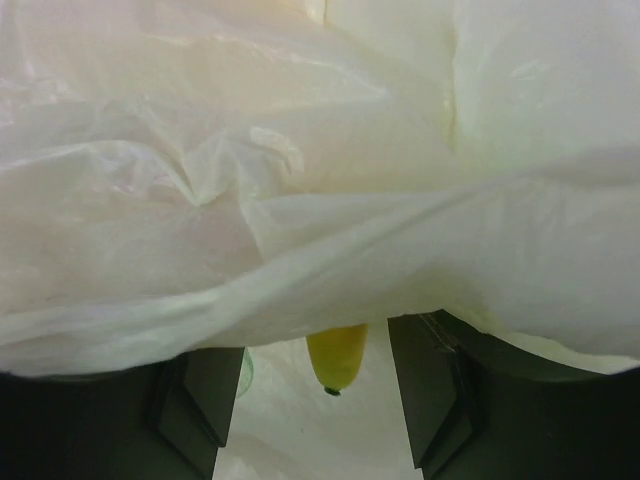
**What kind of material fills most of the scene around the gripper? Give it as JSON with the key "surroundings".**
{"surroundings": "crumpled, whitish plastic, like a bag"}

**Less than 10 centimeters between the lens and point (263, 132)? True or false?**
false

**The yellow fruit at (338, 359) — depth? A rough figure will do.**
~16 centimeters

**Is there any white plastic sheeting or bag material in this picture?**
Yes, there is.

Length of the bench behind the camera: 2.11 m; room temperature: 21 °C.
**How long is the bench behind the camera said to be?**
2.11 m

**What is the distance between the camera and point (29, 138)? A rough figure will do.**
~22 centimeters

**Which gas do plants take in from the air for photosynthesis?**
Carbon dioxide

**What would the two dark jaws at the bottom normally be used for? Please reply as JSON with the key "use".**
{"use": "gripping and picking up objects"}

